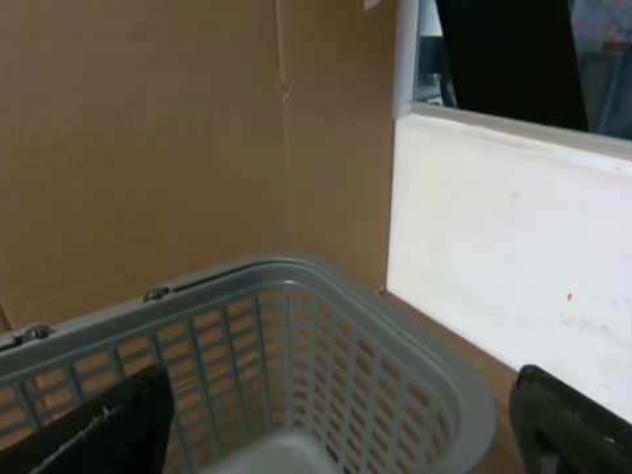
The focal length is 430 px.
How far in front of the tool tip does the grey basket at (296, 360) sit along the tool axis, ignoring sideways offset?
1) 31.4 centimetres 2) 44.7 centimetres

1

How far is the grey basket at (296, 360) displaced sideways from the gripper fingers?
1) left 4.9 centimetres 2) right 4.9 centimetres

1

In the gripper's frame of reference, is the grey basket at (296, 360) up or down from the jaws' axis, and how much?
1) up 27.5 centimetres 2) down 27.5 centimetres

2

